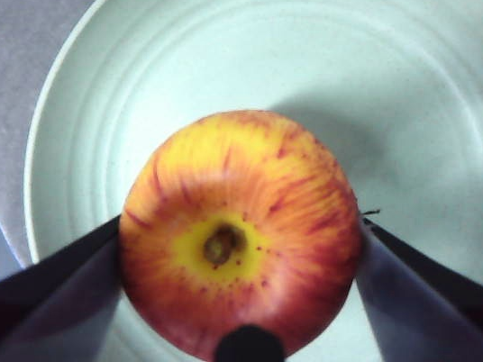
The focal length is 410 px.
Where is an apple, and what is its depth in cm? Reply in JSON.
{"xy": [241, 233], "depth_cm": 10.4}
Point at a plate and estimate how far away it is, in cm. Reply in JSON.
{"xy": [377, 37], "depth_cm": 15.5}
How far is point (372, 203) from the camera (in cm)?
15.7
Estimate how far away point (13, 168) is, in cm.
19.6
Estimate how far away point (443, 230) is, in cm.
15.1
